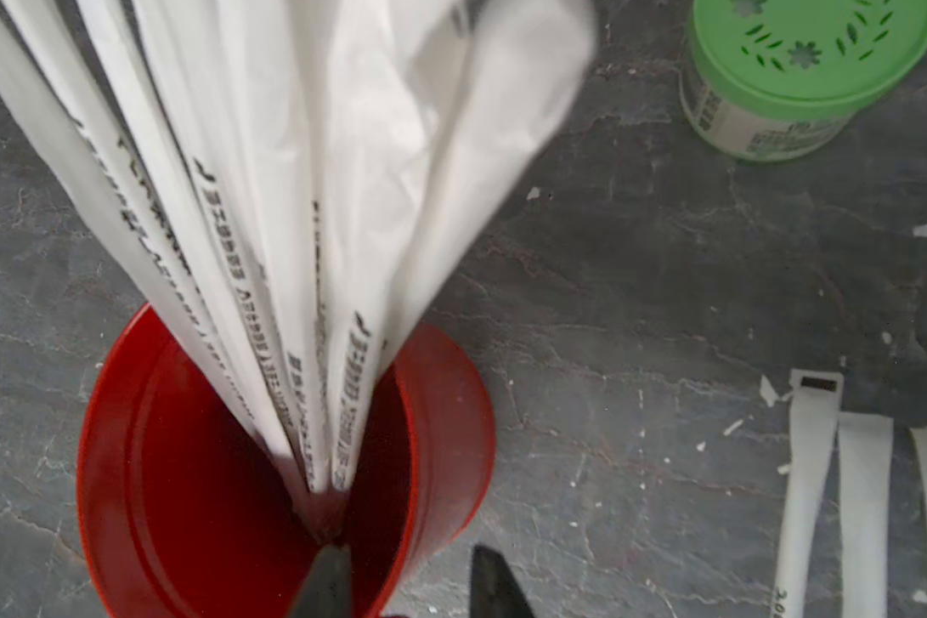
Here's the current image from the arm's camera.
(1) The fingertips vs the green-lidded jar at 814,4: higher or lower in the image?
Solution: lower
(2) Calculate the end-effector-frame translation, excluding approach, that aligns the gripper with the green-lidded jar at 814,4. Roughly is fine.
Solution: 5 inches right, 3 inches up
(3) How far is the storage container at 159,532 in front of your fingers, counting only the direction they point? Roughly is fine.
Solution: 2 inches
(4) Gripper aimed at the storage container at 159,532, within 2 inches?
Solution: no
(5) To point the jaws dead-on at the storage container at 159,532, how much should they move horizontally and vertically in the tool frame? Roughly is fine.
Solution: 3 inches left, 2 inches down
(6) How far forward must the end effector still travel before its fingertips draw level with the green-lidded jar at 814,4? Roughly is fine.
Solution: 5 inches
